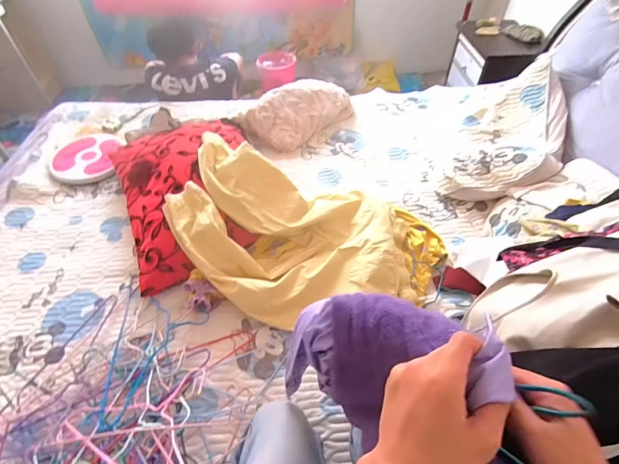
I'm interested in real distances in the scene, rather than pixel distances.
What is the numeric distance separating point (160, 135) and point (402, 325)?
107.2cm

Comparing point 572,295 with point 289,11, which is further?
point 289,11

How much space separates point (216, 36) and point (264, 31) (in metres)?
0.308

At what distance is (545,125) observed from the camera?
119.8 centimetres

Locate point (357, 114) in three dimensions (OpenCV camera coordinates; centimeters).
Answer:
(19.8, -48.6, 146.2)

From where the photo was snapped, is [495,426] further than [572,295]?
No

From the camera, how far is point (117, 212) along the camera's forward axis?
1117mm

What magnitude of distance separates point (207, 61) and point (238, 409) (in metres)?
1.441

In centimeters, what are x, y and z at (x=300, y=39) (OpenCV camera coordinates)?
(-6.0, -127.8, 235.7)

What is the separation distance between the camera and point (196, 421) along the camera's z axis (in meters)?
0.734

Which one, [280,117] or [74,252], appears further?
[280,117]

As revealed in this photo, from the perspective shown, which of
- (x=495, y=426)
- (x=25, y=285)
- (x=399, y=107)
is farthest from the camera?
(x=399, y=107)

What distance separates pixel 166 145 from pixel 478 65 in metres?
1.694

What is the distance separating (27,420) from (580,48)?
6.586 ft

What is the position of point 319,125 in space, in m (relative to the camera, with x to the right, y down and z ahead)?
(0.039, -0.412, 1.374)

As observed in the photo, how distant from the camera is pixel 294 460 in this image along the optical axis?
58.9 centimetres

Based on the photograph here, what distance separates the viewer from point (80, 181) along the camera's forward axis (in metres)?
1.194

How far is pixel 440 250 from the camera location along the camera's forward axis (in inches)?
40.05

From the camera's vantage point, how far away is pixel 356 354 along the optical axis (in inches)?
15.02

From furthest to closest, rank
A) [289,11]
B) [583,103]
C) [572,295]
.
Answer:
[289,11] → [583,103] → [572,295]

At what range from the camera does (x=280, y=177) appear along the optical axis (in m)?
1.022

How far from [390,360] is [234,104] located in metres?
1.381

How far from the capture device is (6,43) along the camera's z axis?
1961 millimetres
